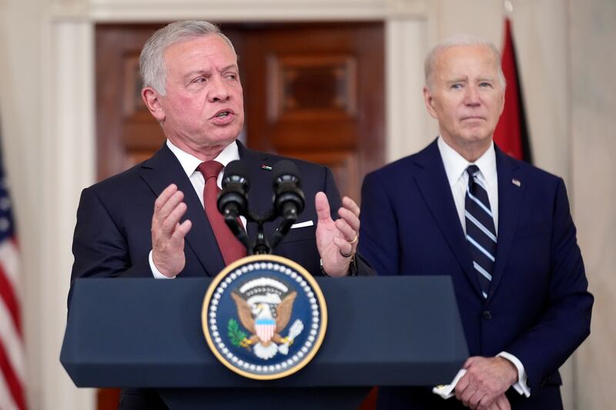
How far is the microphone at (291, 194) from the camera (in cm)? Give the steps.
Edges: (286, 159), (287, 220)
True size across the view ≈ 11.8 cm
Size in the image = sqrt((287 - 286)^2 + (220 - 159)^2) = 61 px
Focal length ≈ 1920 px
Distance from the camera = focal length * true size / size in the image = 1920 * 11.8 / 61 = 371.4 cm
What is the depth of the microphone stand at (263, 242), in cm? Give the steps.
Edges: (223, 215), (296, 217)
True size across the view ≈ 14.1 cm
Size in the image = sqrt((296 - 223)^2 + (217 - 215)^2) = 73 px
Distance from the camera = focal length * true size / size in the image = 1920 * 14.1 / 73 = 370.8 cm
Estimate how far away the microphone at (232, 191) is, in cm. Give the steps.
Edges: (240, 160), (237, 220)
True size across the view ≈ 11.7 cm
Size in the image = sqrt((240 - 237)^2 + (220 - 160)^2) = 60 px
Distance from the camera = focal length * true size / size in the image = 1920 * 11.7 / 60 = 374.4 cm
